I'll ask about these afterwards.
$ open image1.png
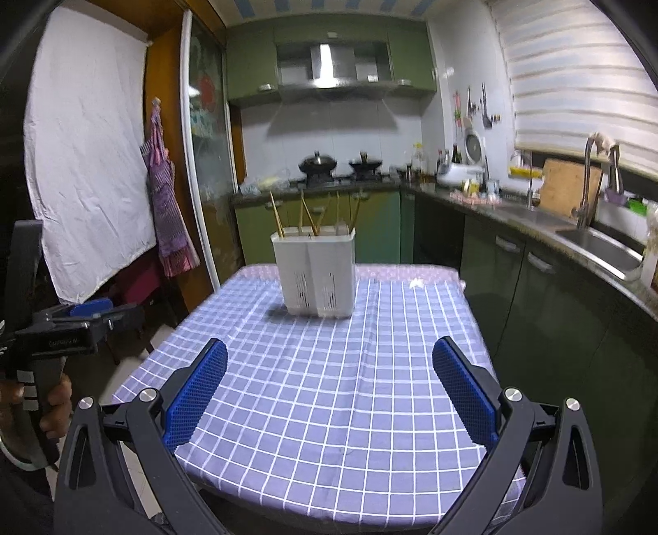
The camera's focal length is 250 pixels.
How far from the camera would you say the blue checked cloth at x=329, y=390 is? In camera coordinates, the blue checked cloth at x=329, y=390 has a depth of 32.1 cm.
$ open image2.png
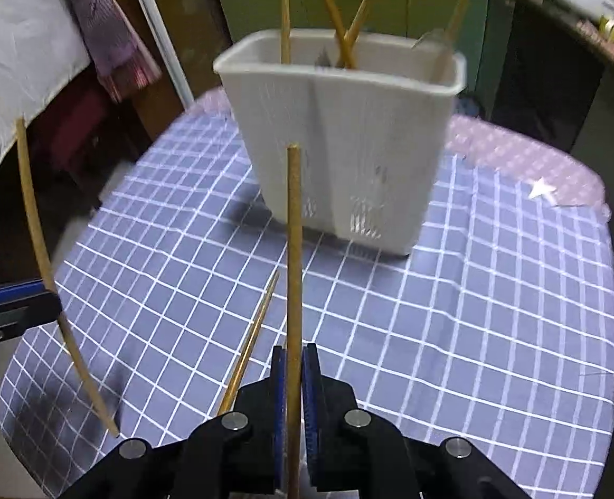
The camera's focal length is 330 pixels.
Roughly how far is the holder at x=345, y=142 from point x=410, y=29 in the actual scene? The actual distance between the holder at x=345, y=142 and point x=410, y=29 is close to 156.2 cm.
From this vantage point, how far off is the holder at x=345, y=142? Looking through the camera, the holder at x=345, y=142 is about 18.8 cm away.
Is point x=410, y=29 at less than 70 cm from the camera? nope
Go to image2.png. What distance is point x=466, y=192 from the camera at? The range from the camera to point x=466, y=192 is 29.3 cm.
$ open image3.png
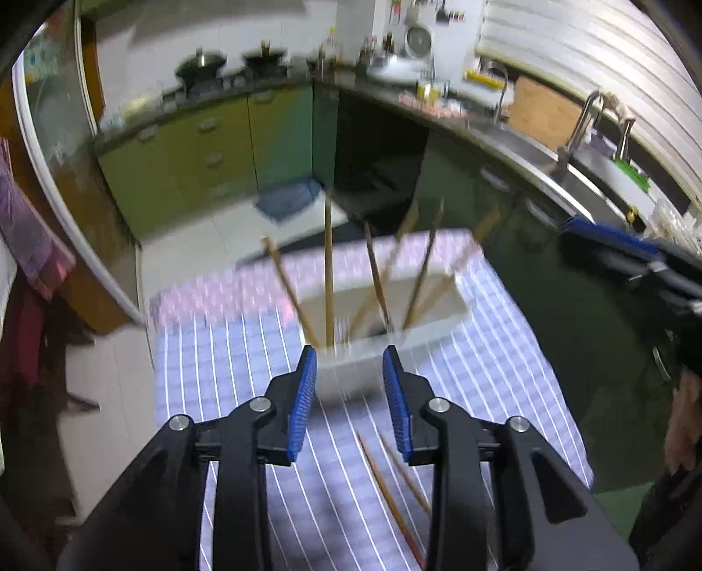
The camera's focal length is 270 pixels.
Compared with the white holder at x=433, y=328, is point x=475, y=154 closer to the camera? nope
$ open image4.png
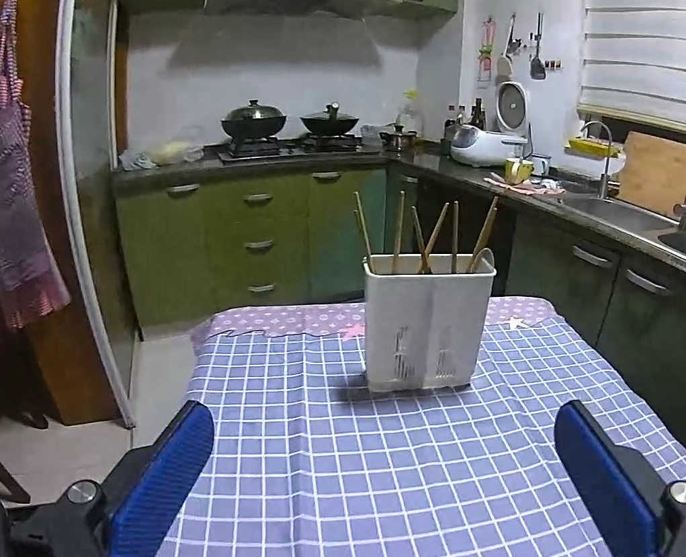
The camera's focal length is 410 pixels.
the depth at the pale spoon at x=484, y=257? Relative to the camera, the pale spoon at x=484, y=257 sits at a depth of 48.1 cm.
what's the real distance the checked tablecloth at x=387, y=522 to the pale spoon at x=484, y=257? The actual distance between the checked tablecloth at x=387, y=522 and the pale spoon at x=484, y=257 is close to 32.2 cm.
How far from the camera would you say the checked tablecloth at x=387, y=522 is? The estimated depth of the checked tablecloth at x=387, y=522 from the camera is 32.2 cm.
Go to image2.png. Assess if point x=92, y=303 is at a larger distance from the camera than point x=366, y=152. yep
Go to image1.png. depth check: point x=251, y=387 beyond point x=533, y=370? nope
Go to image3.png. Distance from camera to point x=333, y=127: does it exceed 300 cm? nope
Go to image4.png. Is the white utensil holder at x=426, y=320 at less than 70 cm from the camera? yep
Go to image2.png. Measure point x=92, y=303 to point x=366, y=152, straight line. A string stretched from point x=92, y=303 to point x=366, y=152 would measure 28.7 cm.
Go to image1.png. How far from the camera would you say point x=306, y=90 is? The z-distance from the camera to point x=306, y=90 is 162.2 cm.
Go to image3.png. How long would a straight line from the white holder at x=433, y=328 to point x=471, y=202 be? The white holder at x=433, y=328 and point x=471, y=202 sit about 79.2 cm from each other.
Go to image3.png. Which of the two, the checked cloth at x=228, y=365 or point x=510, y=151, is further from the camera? Between the checked cloth at x=228, y=365 and point x=510, y=151, the one lying at greater depth is point x=510, y=151.
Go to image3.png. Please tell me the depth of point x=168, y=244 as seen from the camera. Point x=168, y=244 appears at a camera distance of 143.0 cm.
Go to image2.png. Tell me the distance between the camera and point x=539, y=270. Measured from the camera, point x=539, y=270 is 24.0 cm away.
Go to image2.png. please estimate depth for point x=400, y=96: Measured from the camera, point x=400, y=96 is 14.5 cm away.
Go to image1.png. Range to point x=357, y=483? The camera is separated from point x=357, y=483 by 19.4 cm.
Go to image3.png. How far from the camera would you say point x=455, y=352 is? The camera's distance to point x=455, y=352 comes out to 36.0 cm.
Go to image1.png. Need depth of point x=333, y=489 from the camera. Judging by eye, point x=333, y=489 is 18.9 cm from the camera.
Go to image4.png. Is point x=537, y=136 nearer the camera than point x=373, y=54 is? yep
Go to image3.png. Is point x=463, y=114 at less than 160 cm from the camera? yep
